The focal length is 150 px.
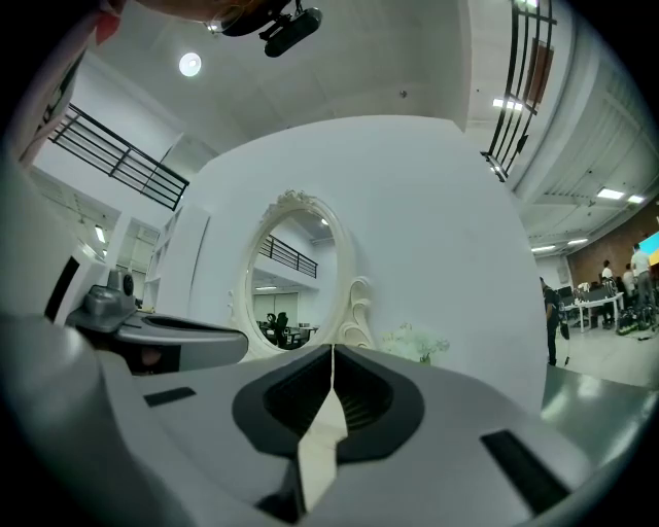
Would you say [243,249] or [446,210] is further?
[243,249]

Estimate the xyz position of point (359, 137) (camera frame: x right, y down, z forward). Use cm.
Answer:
(14.8, -69.6, 70.3)

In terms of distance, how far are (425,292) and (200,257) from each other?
4.668 feet

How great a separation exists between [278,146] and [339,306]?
50.90 inches

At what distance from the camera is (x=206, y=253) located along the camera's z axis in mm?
956

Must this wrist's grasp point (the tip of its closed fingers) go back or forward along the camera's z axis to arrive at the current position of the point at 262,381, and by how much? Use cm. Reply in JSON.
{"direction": "back", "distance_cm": 5.4}

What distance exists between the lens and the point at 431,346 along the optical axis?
0.262 m

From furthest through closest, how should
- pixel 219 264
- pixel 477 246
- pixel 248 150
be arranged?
pixel 248 150, pixel 219 264, pixel 477 246

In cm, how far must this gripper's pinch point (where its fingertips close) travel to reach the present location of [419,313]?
37.8

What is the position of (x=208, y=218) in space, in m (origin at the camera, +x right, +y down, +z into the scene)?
(-1.100, -0.405, 1.128)

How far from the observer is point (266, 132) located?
3.771 m

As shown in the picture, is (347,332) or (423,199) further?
(423,199)

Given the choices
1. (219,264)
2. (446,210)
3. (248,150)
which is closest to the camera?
(446,210)

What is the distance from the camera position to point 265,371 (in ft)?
0.203

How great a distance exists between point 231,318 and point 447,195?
997 mm

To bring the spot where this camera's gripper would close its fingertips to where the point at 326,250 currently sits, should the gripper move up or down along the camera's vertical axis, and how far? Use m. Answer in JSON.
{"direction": "up", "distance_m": 0.104}

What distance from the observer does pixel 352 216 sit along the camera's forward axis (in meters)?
0.548

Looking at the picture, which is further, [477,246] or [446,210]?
[446,210]

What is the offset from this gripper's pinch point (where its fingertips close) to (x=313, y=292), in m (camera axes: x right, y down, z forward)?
(-0.062, 0.050, 0.443)

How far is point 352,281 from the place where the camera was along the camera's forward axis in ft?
1.430

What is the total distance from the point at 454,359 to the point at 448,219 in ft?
1.387

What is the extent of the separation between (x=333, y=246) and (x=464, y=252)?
437 millimetres

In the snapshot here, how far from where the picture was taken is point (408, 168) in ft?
1.761

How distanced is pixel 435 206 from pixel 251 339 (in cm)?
81.9

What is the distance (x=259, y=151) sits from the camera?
1.138 m

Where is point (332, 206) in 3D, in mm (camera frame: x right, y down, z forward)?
(-3, -230, 592)

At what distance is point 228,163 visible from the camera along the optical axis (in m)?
1.410
